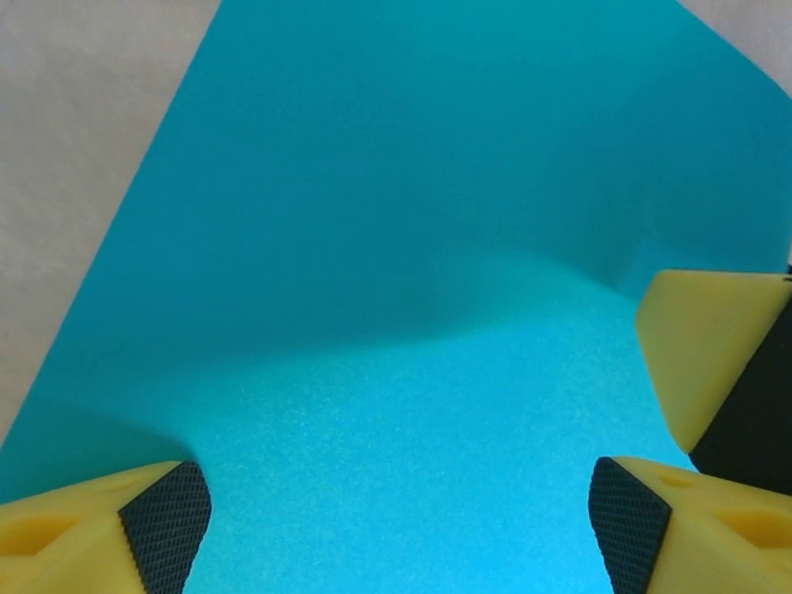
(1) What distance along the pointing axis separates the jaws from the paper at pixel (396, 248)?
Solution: About 2.4 cm along the axis.
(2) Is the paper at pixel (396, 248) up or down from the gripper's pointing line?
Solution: Move up.
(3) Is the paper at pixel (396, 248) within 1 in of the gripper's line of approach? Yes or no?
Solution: no
